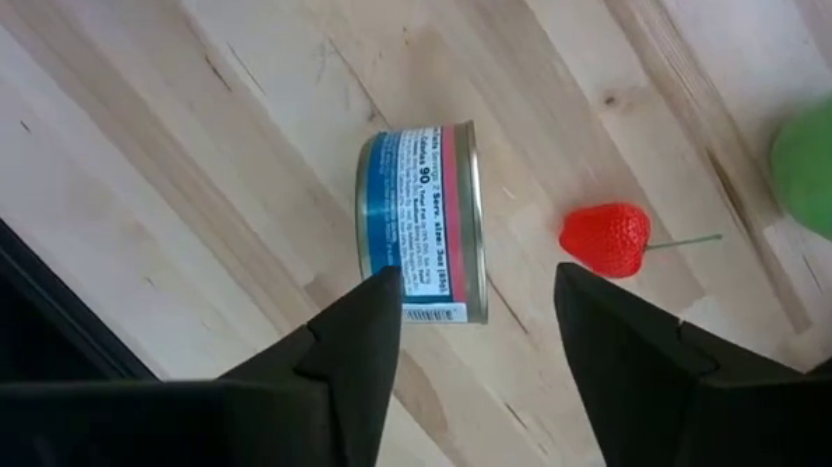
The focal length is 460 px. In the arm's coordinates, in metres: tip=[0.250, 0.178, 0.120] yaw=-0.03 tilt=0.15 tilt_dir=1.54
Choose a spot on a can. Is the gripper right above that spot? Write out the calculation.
Can: at (417, 210)
Where the gripper would land: (476, 236)
Error right in the image ≈ -0.020 m
Error up in the image ≈ 0.008 m
Image right, in the arm's axes = (cos(yaw), sin(yaw)) = (cos(-0.03), sin(-0.03)) = (1.000, -0.030)
Image up, in the arm's axes = (-sin(yaw), cos(yaw)) = (0.030, 1.000)
Move = error right × image right + error up × image up = -0.020 × (1.000, -0.030) + 0.008 × (0.030, 1.000) = (-0.020, 0.009) m
Goal = tip + move = (0.250, 0.178) + (-0.020, 0.009) = (0.230, 0.187) m
Distance to move = √((-0.020)² + 0.009²) = 0.022 m
Lined up (within 0.02 m)? 0.022 ≥ 0.02, so no
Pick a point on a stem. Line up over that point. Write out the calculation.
Stem: at (713, 236)
Where the gripper would land: (476, 236)
Error right in the image ≈ 0.136 m
Error up in the image ≈ -0.023 m
Image right, in the arm's axes = (cos(yaw), sin(yaw)) = (cos(-0.03), sin(-0.03)) = (1.000, -0.030)
Image up, in the arm's axes = (-sin(yaw), cos(yaw)) = (0.030, 1.000)
Move = error right × image right + error up × image up = 0.136 × (1.000, -0.030) + (-0.023) × (0.030, 1.000) = (0.135, -0.027) m
Goal = tip + move = (0.250, 0.178) + (0.135, -0.027) = (0.385, 0.151) m
Distance to move = √(0.135² + (-0.027)²) = 0.138 m
Lined up before moving (within 0.02 m)? 0.138 ≥ 0.02, so no
